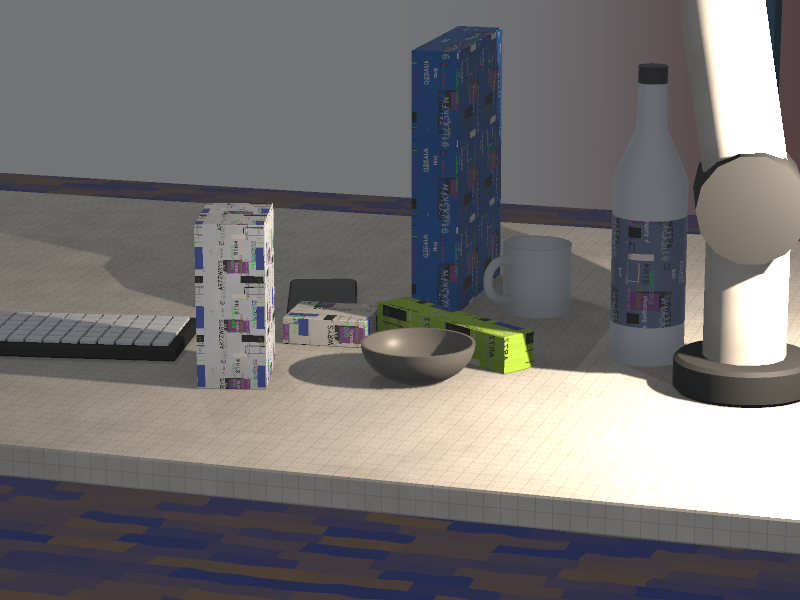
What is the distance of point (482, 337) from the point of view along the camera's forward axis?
250.6 cm

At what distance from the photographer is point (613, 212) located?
251.3 centimetres

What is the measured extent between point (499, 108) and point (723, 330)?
0.561 metres

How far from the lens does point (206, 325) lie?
7.952 feet

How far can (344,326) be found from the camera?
2.587 m

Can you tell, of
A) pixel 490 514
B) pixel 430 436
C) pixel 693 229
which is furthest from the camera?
pixel 693 229

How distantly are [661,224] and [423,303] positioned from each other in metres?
0.282

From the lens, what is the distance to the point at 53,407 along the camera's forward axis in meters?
2.378

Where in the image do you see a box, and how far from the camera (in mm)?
[234, 295], 2416 mm

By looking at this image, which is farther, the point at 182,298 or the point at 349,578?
the point at 349,578

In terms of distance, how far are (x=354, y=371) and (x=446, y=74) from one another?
1.195ft

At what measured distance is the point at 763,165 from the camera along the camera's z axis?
2.326 metres

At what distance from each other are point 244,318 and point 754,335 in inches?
19.38

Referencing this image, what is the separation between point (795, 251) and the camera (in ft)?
9.935

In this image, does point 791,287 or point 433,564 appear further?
point 433,564

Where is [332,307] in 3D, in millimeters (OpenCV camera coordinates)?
(-72, 8, 2638)

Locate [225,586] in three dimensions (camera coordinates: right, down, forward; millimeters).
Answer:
(-294, 483, 4200)

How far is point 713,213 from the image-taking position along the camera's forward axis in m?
2.342
